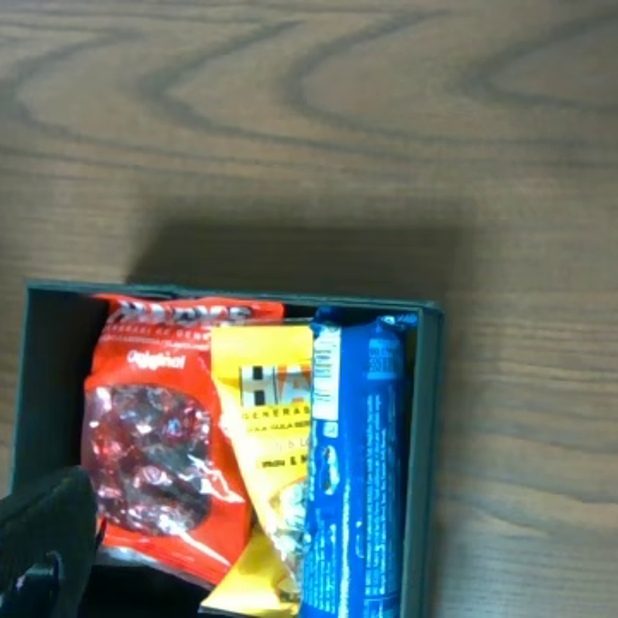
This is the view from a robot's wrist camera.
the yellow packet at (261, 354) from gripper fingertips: 18.8 cm.
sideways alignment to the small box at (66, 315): Left: 15.3 cm.
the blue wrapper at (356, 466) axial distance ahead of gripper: 11.5 cm.
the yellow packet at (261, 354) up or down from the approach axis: Down.
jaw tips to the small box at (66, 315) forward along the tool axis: 18.9 cm.
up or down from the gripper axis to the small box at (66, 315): Down.
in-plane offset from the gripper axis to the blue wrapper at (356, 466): Left: 0.1 cm; down: 8.8 cm.
